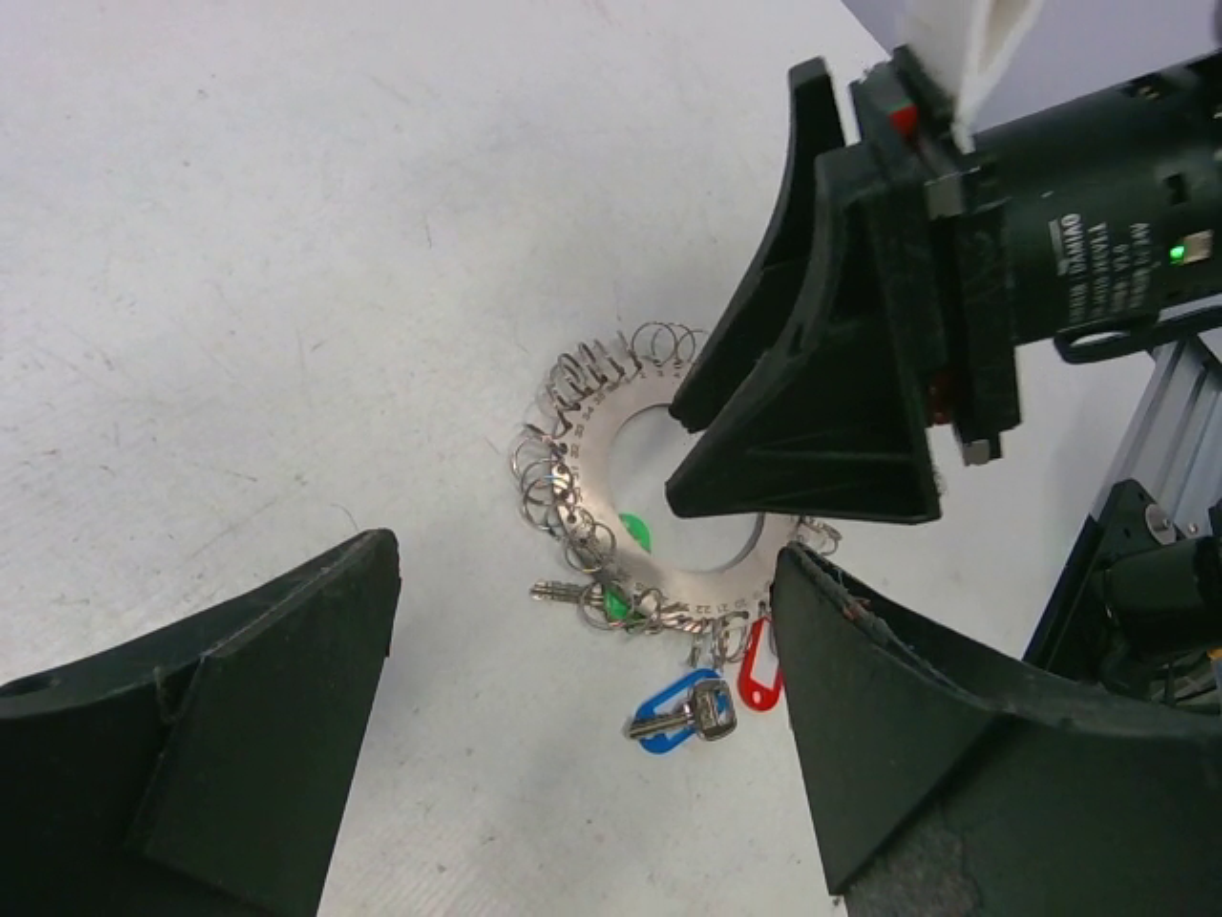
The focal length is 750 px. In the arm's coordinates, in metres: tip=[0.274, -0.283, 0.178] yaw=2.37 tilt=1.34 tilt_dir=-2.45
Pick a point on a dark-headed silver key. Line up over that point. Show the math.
Dark-headed silver key: at (707, 711)
Spot straight below the gripper: (421, 675)
Offset right in the image ≈ 0.122 m
Offset up in the image ≈ -0.007 m
Image right, in the arm's axes = (cos(yaw), sin(yaw)) = (cos(2.37), sin(2.37)) = (-0.717, 0.697)
Image up, in the arm's axes = (-sin(yaw), cos(yaw)) = (-0.697, -0.717)
Move = offset right × image right + offset up × image up = 0.122 × (-0.717, 0.697) + (-0.007) × (-0.697, -0.717) = (-0.083, 0.090) m
New position = tip + move = (0.274, -0.283) + (-0.083, 0.090) = (0.191, -0.193) m
Distance to move = √((-0.083)² + 0.090²) = 0.122 m
Lined up to begin with (within 0.02 m)? 0.122 ≥ 0.02, so no
